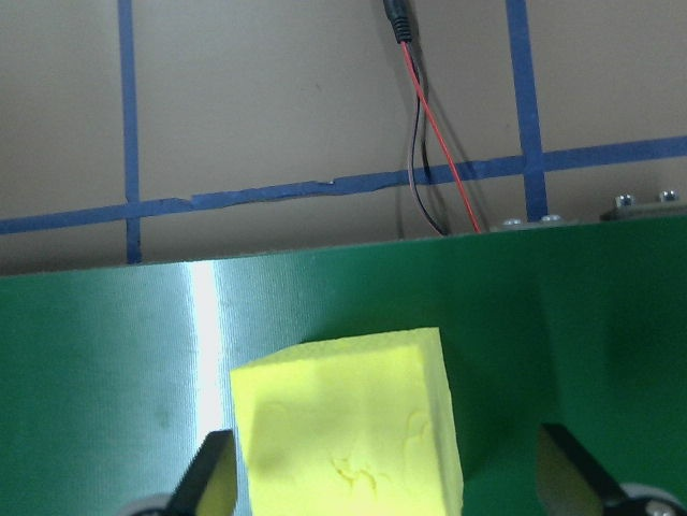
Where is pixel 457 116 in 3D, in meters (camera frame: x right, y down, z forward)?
(0.059, -0.075, 0.265)

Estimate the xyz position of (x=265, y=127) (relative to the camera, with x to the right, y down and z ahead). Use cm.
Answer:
(-4.8, -7.6, 29.2)

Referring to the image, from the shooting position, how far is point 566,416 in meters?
0.179

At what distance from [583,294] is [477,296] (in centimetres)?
3.7

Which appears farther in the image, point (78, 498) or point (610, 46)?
point (610, 46)

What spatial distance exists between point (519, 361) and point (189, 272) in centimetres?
14.0

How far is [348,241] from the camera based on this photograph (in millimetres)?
277

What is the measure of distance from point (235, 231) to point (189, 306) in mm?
86

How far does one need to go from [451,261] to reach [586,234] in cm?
4.9

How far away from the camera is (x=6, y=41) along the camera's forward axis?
0.343m

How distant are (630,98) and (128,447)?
0.290m

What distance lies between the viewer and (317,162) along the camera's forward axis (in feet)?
0.930

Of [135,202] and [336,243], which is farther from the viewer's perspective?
[135,202]

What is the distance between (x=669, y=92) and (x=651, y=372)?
0.485 feet

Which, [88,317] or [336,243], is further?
[336,243]

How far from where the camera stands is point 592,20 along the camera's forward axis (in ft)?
0.826

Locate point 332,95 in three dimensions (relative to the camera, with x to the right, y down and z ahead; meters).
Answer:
(-0.009, -0.092, 0.283)

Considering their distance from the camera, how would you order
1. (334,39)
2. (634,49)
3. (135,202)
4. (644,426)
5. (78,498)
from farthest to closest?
1. (135,202)
2. (334,39)
3. (634,49)
4. (78,498)
5. (644,426)

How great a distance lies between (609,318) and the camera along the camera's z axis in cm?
17.7

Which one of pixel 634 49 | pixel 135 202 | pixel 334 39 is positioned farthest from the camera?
pixel 135 202

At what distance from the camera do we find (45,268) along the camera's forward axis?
0.326 m

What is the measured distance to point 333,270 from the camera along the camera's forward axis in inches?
7.90

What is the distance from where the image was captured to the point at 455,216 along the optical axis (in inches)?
10.37
